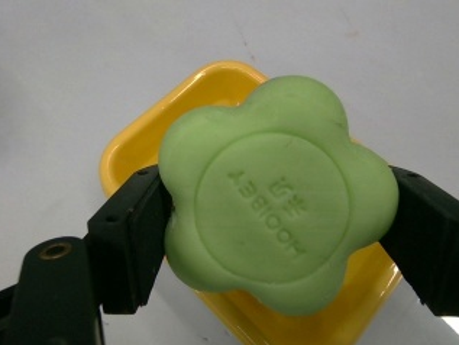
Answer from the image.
> Measure the width of the green soap from the image. I need it in cm.
Roughly 5.5 centimeters.
